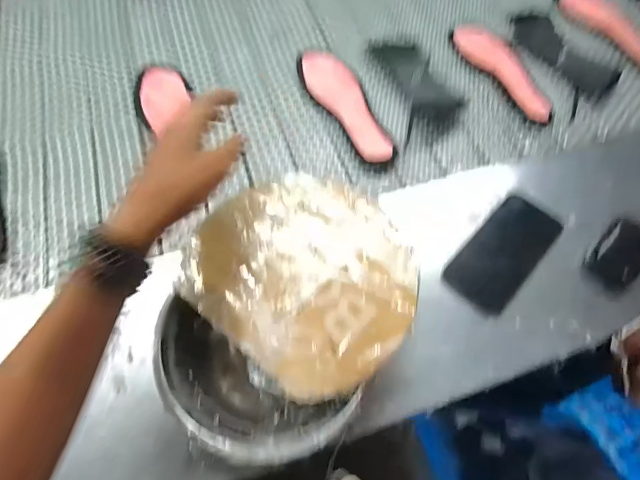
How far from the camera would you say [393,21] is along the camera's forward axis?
2.222 ft

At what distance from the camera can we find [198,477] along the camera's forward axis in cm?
35.0

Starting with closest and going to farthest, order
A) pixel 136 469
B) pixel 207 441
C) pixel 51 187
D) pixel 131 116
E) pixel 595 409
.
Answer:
pixel 207 441, pixel 136 469, pixel 595 409, pixel 51 187, pixel 131 116

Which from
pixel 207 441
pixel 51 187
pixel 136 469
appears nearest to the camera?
pixel 207 441

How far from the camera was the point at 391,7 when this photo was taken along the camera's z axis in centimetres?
69.5

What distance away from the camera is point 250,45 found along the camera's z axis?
636 millimetres

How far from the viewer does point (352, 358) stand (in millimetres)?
331

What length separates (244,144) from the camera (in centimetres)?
54.0

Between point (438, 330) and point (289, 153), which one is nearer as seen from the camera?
point (438, 330)

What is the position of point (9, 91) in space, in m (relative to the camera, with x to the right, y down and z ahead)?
(-0.477, -0.228, 0.582)

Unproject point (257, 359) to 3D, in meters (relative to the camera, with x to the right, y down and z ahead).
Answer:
(-0.054, 0.104, 0.331)

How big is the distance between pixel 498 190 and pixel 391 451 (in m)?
0.541

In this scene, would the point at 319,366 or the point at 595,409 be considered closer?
the point at 319,366

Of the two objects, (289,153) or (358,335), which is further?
(289,153)

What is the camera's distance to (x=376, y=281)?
0.368 meters

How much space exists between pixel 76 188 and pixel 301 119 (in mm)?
327

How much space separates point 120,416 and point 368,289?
270 millimetres

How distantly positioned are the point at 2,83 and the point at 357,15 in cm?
59.3

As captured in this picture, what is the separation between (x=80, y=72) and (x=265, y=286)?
0.501m

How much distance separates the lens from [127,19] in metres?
0.649

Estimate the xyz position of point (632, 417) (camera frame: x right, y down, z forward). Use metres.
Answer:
(0.309, 0.175, 0.374)

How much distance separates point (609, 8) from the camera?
69.3cm

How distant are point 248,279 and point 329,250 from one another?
8.5 cm
